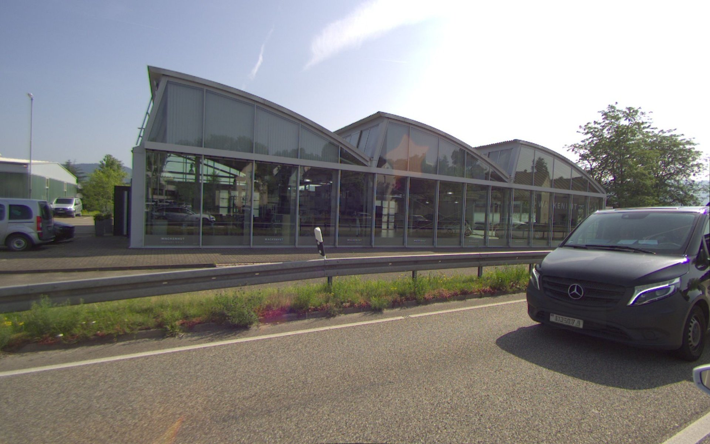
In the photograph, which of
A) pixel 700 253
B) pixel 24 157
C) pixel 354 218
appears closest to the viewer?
pixel 700 253

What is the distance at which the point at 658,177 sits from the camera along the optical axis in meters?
54.1

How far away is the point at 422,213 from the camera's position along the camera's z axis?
45727 mm

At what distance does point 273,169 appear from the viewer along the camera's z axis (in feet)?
86.2

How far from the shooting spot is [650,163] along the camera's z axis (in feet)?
158

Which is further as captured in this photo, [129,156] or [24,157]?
[24,157]

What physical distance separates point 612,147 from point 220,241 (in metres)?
50.2

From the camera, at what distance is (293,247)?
15.8 meters

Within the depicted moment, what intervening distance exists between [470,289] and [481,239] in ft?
50.4

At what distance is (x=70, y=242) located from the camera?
1424 centimetres

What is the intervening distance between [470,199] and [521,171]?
1045cm

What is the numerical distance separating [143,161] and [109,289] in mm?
10637

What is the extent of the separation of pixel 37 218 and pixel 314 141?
1067 centimetres

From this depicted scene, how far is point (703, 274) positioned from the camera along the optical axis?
473cm

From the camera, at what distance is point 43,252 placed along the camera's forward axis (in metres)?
11.6

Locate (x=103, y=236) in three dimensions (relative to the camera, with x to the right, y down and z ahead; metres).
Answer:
(-12.00, 0.54, 17.16)

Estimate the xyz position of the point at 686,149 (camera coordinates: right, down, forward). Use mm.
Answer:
(50585, -11102, 56083)

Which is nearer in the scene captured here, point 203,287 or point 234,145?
point 203,287

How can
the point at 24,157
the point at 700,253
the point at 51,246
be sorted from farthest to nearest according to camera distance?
the point at 24,157 → the point at 51,246 → the point at 700,253

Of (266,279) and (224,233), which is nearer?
(266,279)

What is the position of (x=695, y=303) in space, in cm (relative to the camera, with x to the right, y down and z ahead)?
(421, 94, 454)

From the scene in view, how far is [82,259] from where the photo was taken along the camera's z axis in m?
10.7

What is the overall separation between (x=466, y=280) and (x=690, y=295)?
3991 millimetres
